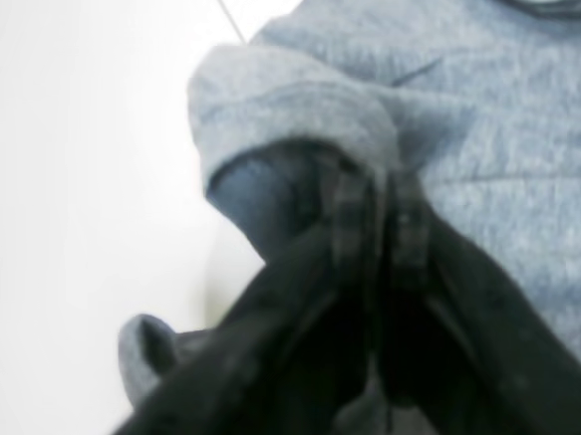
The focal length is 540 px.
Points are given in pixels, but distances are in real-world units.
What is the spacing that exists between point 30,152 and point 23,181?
0.047 feet

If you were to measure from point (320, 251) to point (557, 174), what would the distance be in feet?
0.440

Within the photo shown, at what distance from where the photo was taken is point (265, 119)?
0.134m

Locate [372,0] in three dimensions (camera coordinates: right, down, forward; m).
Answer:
(0.036, -0.093, 0.235)

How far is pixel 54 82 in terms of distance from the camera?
293 millimetres

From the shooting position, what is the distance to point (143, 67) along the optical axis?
10.87 inches

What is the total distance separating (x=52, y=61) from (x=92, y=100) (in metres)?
0.033

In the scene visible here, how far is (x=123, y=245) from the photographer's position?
10.28 inches

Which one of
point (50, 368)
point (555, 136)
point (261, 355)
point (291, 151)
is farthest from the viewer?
point (50, 368)

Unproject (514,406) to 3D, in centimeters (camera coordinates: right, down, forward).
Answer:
(2.6, 2.2, 5.9)

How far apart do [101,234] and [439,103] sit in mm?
164

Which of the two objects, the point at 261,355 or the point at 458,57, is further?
the point at 458,57

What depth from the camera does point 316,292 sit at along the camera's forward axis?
0.285ft

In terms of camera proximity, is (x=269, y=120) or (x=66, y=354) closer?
(x=269, y=120)

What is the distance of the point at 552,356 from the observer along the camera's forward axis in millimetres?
65

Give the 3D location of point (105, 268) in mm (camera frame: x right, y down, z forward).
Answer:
(-82, 24, 262)

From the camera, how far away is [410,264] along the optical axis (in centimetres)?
8.7

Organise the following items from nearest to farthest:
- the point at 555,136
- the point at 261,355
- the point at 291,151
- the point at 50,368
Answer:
the point at 261,355 < the point at 291,151 < the point at 555,136 < the point at 50,368

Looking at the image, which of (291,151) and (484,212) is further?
(484,212)

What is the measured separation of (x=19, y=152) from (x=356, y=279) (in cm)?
24.9

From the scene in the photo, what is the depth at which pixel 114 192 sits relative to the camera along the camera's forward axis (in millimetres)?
268

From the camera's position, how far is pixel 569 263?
176 millimetres
